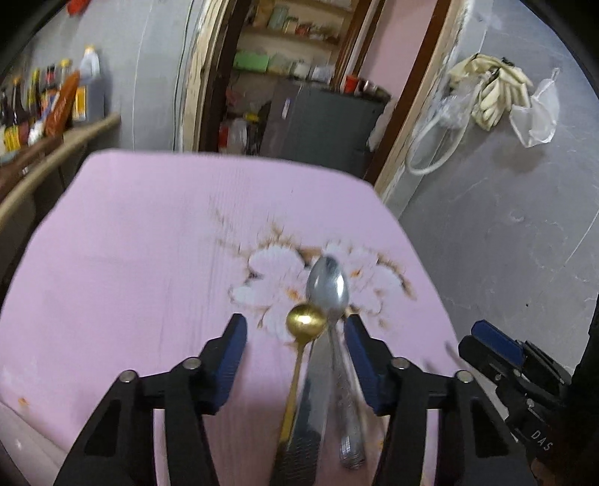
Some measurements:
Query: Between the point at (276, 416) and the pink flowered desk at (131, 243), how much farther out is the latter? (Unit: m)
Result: 0.054 m
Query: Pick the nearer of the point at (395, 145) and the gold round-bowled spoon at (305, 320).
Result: the gold round-bowled spoon at (305, 320)
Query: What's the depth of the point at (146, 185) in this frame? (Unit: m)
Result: 0.226 m
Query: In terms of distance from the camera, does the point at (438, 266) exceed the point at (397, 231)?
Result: yes
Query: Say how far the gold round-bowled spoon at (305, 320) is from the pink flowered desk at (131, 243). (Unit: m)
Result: 0.169 m
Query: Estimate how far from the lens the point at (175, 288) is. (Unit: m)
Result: 0.161 m
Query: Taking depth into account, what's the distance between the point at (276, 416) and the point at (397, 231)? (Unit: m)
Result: 0.278 m
